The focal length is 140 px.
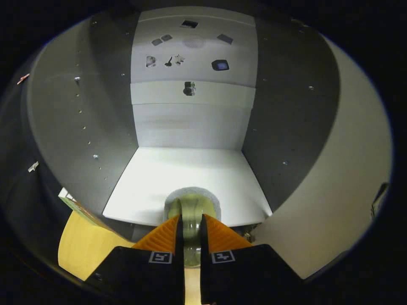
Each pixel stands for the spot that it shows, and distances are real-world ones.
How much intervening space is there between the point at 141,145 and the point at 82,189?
11.02 inches

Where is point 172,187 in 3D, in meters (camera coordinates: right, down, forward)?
(-0.065, 0.085, 0.286)

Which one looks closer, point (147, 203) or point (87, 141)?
point (87, 141)

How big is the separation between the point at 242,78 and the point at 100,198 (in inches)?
18.49

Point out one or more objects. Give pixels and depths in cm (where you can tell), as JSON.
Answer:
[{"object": "wooden table", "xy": [88, 245]}, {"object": "cabinet", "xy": [88, 127], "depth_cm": 17.5}, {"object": "green box", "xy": [77, 205]}, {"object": "white shelf", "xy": [181, 178], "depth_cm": 31.2}, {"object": "pale open door", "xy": [342, 190]}]

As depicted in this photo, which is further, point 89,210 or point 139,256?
point 89,210

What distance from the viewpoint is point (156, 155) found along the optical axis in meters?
0.388

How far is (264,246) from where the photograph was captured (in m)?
0.066

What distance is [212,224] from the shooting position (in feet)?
0.388

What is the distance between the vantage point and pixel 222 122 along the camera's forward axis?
1.286ft

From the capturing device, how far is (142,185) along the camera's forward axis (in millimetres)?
280

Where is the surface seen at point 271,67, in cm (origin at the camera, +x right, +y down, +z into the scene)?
(16.4, -22.7, 23.6)

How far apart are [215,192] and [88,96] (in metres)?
0.329

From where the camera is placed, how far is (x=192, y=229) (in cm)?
12.2

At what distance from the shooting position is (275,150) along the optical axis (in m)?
0.270

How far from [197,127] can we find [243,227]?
0.367m

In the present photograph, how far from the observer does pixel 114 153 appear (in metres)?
0.274

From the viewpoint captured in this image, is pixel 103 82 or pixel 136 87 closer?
pixel 103 82
